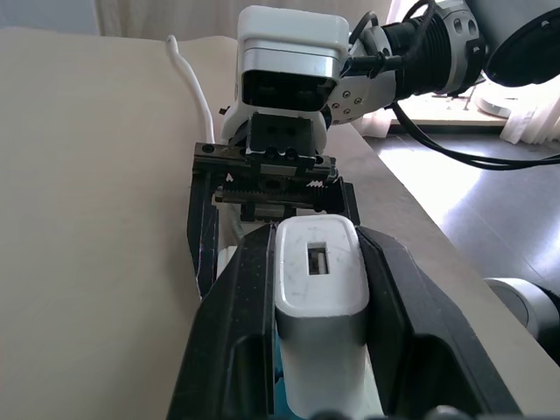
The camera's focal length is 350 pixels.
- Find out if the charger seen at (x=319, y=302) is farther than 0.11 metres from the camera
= no
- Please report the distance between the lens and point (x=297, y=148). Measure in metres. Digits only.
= 0.173
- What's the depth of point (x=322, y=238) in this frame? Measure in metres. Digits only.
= 0.091
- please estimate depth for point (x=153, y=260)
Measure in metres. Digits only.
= 0.210
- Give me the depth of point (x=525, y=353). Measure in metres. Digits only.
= 0.178
